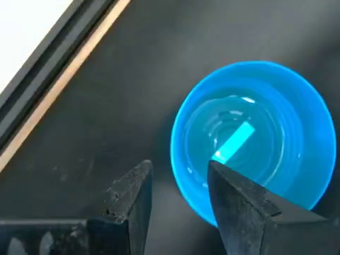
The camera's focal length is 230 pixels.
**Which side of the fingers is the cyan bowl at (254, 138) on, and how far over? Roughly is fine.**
It comes to 7 cm to the right.

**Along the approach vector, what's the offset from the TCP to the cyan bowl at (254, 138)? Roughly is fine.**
Roughly 8 cm.

